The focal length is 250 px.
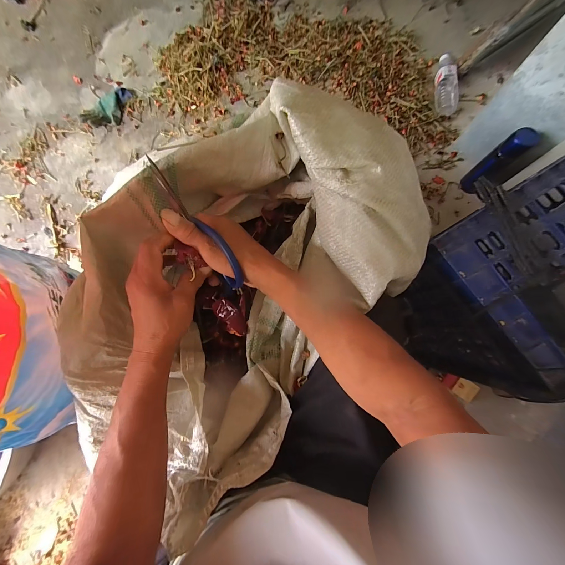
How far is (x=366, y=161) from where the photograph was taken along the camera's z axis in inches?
10.50

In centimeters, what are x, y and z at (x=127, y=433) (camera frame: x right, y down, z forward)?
(-16.3, 15.9, 26.2)

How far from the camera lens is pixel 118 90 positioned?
0.989 meters

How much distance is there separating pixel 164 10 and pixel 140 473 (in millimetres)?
1616

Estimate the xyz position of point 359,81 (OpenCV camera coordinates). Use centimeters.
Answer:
(28.2, -74.2, 91.9)

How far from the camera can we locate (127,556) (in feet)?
0.768

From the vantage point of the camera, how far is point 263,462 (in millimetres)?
342

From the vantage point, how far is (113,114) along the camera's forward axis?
3.236 feet

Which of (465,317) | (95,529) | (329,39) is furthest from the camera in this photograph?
(329,39)

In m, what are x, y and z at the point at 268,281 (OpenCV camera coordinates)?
(-0.016, -0.001, 0.288)

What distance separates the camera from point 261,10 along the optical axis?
101.4 centimetres

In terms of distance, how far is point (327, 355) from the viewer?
0.291m

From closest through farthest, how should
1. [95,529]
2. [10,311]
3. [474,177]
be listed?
[95,529], [10,311], [474,177]

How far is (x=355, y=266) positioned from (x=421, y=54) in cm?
111.9

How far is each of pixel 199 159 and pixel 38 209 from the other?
3.373 feet

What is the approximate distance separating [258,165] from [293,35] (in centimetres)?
103.4

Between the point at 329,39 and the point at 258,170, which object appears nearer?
the point at 258,170

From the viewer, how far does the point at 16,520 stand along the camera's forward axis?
0.765 m

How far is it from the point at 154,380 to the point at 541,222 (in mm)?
568

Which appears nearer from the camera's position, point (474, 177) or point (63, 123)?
point (474, 177)

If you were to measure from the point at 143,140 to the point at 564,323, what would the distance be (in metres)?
1.285

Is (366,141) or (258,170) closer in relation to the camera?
(366,141)

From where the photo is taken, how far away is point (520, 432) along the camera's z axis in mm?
739
